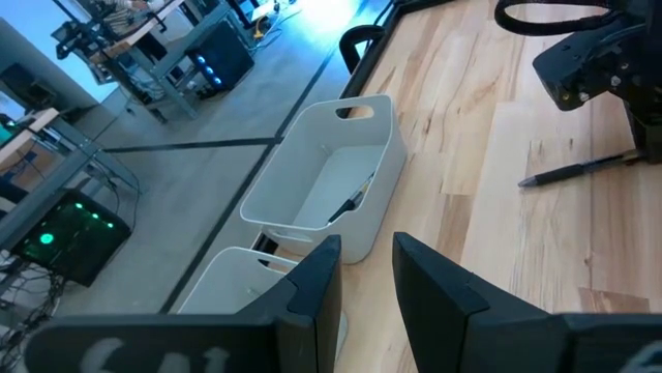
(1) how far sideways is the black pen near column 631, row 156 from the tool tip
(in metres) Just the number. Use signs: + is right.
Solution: 0.256
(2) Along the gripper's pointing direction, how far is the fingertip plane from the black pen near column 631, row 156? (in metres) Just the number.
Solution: 0.195
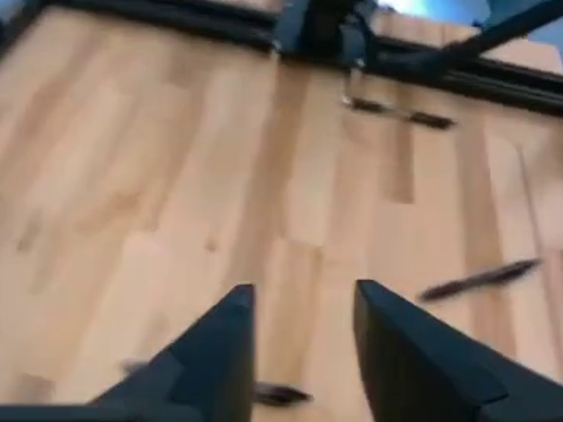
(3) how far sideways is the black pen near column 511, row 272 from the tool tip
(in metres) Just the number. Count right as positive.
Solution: 0.235
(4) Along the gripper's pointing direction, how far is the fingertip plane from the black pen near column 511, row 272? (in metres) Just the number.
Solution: 0.346
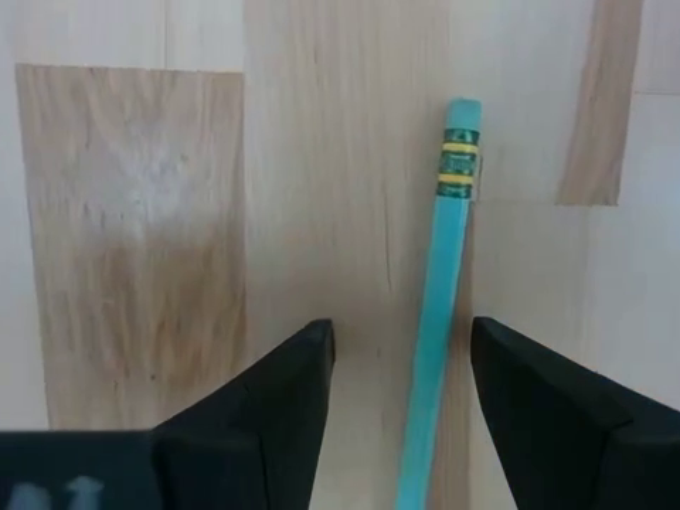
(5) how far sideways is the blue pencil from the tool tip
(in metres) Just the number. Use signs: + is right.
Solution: 0.011
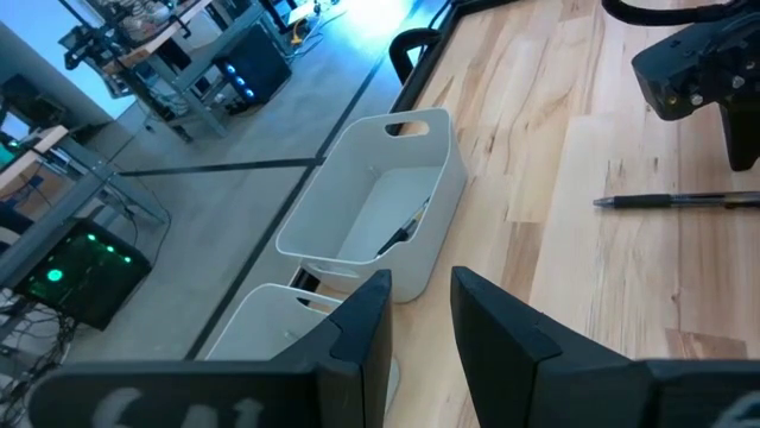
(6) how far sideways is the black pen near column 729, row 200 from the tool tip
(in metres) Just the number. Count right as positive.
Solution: 0.251
